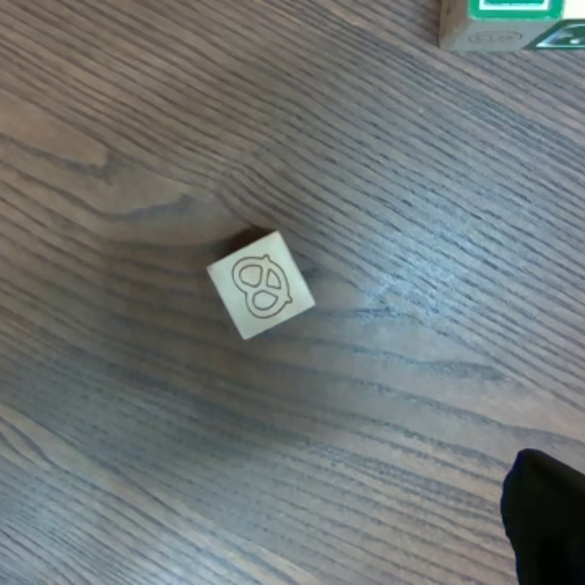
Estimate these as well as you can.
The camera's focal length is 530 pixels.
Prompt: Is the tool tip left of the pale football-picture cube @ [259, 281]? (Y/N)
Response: Y

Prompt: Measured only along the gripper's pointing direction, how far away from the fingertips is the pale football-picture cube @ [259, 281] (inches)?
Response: Around 4.0 inches

